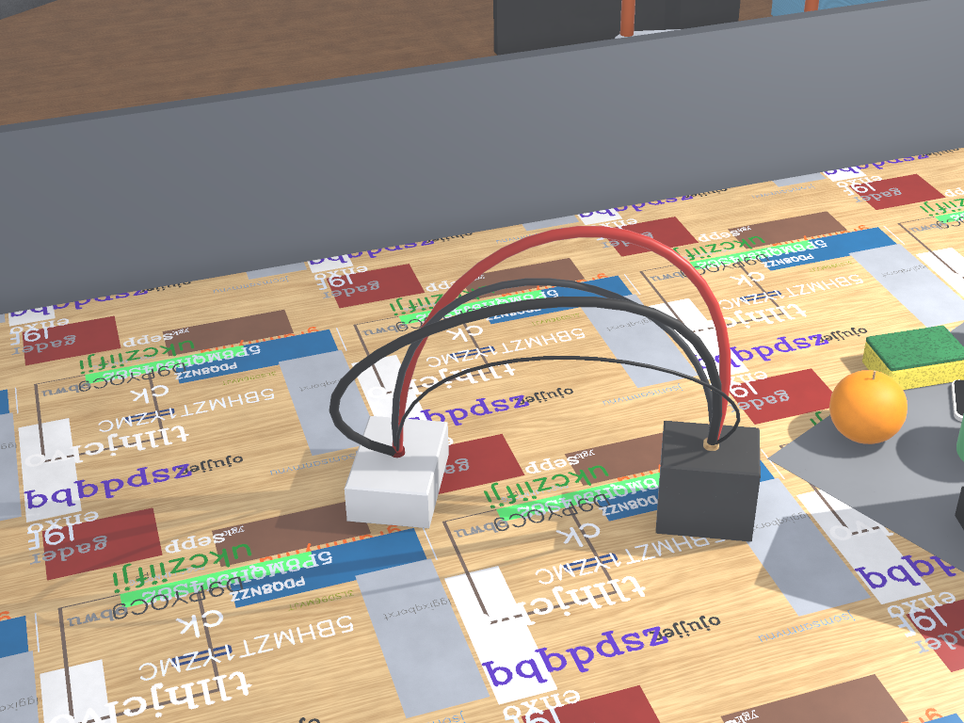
the sponge @ (916,357) camera depth: 5.2 feet
pixel (402,390) z-depth: 4.5 feet
pixel (716,269) depth: 6.0 feet
pixel (718,438) or pixel (779,157) nearer camera: pixel (718,438)
sensor-to-pixel (397,426) distance: 4.6 feet
